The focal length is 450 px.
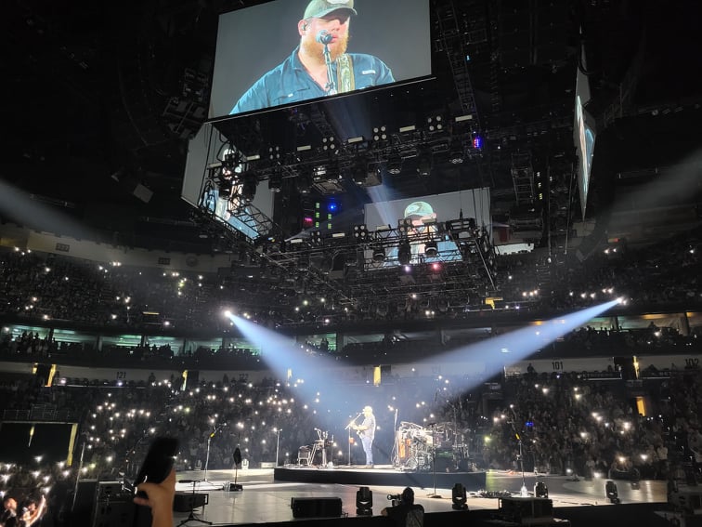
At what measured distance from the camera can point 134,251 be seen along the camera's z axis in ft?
102

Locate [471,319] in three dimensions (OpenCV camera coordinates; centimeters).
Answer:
(792, 367, 2975)

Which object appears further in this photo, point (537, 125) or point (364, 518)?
point (537, 125)

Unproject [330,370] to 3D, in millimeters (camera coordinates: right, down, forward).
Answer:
(-1429, 7302, 30891)

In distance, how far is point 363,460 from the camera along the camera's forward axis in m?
19.8

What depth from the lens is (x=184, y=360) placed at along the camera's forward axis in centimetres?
2955

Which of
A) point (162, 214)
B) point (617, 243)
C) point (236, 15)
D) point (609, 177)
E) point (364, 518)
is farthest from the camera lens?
point (162, 214)

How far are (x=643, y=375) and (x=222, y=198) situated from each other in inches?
885

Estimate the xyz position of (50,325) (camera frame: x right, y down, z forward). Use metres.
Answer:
(-18.28, 3.78, 27.48)

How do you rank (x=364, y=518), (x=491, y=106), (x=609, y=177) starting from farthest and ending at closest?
(x=609, y=177), (x=491, y=106), (x=364, y=518)

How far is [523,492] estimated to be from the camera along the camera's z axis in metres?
10.4

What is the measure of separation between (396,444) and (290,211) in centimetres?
962

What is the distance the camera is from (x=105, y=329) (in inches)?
1151

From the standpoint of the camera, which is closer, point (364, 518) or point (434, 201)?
point (364, 518)

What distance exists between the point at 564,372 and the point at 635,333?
14.7 ft

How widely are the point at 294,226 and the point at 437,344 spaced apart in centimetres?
1589

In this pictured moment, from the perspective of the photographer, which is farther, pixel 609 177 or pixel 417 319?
pixel 417 319

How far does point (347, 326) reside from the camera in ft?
106

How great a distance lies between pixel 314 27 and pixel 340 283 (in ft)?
35.5

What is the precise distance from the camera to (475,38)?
30.9 ft

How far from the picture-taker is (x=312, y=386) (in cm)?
3036

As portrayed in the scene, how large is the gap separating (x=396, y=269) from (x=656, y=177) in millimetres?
11077

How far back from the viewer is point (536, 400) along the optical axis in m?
20.9
